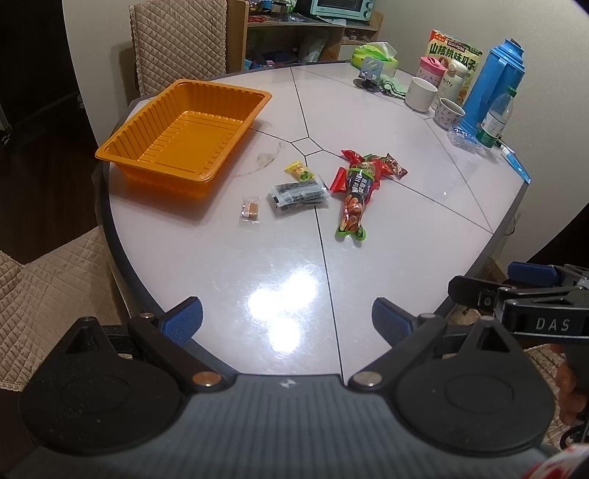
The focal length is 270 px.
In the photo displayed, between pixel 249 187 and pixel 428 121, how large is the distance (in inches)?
23.22

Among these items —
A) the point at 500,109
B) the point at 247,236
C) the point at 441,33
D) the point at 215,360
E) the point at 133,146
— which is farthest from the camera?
the point at 441,33

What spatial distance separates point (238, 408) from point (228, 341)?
0.862 ft

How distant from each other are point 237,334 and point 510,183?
2.594ft

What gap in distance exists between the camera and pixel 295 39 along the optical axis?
142.4 centimetres

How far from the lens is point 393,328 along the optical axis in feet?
0.361

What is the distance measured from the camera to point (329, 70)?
0.766 meters

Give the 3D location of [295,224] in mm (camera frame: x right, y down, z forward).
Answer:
(11, -11, 396)

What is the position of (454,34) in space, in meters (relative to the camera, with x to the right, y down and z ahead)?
(0.845, -1.003, 0.919)

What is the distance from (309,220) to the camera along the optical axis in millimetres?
404

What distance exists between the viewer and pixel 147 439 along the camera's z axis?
0.036 m

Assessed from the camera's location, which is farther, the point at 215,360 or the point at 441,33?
the point at 441,33

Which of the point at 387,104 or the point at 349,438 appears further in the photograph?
the point at 387,104

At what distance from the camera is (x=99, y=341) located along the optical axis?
0.220 feet

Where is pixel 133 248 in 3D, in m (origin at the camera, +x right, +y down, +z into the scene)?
(-0.214, 0.022, 0.337)

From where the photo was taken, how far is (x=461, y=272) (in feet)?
1.266

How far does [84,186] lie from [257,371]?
1.603m

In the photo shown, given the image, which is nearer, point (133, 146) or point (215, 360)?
point (215, 360)

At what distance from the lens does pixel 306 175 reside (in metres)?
0.442

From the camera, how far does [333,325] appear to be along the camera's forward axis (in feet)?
1.043

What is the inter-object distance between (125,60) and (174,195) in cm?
120.9

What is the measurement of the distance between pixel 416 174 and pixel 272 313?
1.322ft

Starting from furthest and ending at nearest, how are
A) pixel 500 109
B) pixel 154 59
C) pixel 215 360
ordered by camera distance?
pixel 154 59
pixel 500 109
pixel 215 360
